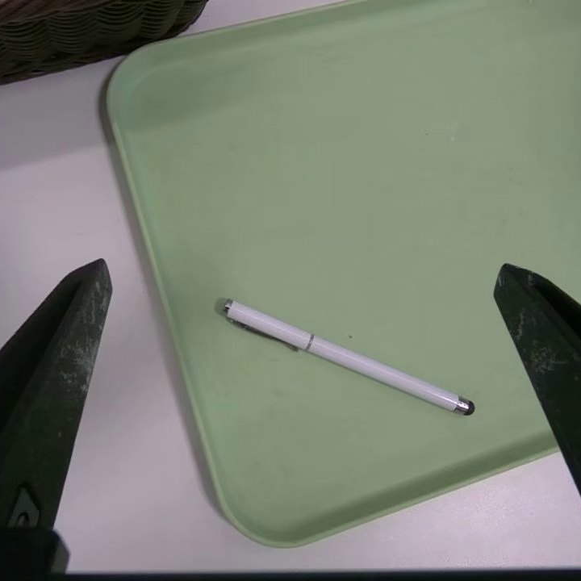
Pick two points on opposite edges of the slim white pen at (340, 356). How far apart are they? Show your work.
True span ~ 13.7 cm
Opposite edges: (223, 307), (472, 412)
Span in the image = sqrt((472 - 223)**2 + (412 - 307)**2) = 270 px
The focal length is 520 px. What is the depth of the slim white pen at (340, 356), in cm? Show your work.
Distance = focal length * true span / span in the image = 520 * 13.7 / 270 = 26.4 cm
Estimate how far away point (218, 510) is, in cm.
25.4
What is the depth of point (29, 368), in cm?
8.8
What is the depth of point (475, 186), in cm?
29.3
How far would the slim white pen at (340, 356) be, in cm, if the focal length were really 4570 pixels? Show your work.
Distance = focal length * true span / span in the image = 4570 * 13.7 / 270 = 231.9 cm
